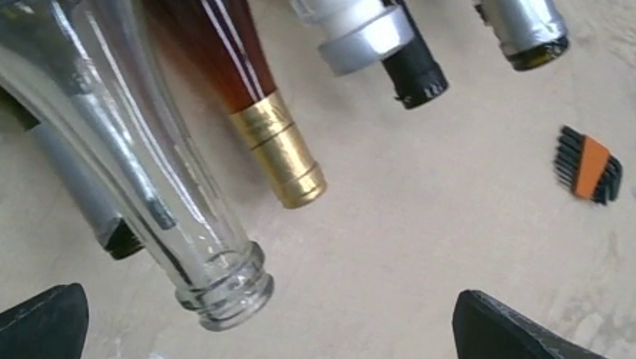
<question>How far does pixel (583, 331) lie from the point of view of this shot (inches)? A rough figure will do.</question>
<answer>Approximately 21 inches.</answer>
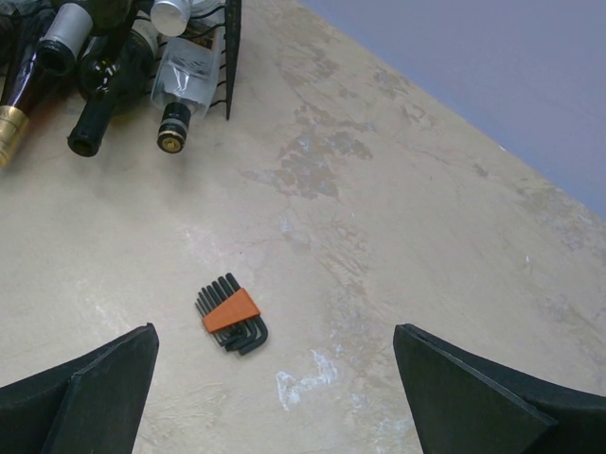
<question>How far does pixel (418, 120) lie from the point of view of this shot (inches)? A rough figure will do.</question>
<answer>Approximately 24 inches.</answer>
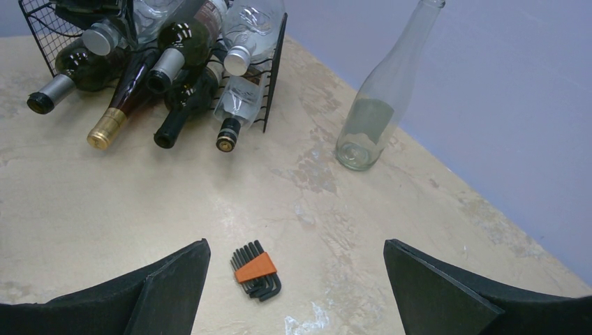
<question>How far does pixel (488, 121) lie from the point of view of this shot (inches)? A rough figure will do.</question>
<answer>Approximately 22 inches.</answer>
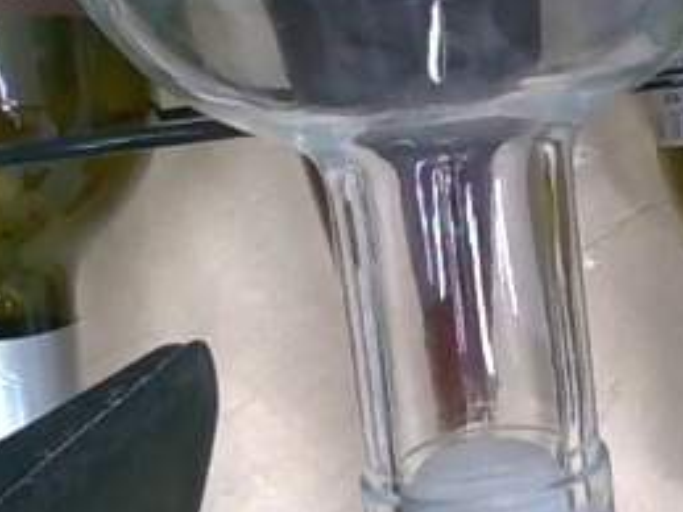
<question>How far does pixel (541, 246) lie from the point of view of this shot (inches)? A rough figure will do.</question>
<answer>Approximately 6 inches.</answer>
